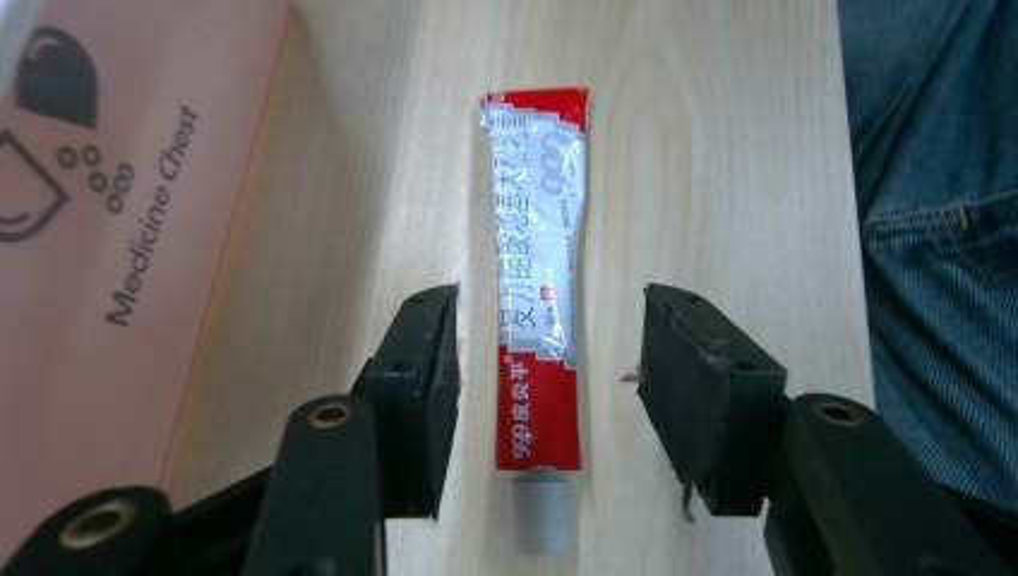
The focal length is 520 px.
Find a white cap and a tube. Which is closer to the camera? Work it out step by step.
White cap: pixel (539, 488), depth: about 12.0 cm
Tube: pixel (531, 118), depth: about 15.3 cm
Comparison: 12.0 < 15.3
Answer: white cap
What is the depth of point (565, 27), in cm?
17.8
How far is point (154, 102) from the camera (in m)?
0.117
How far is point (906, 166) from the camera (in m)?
0.231
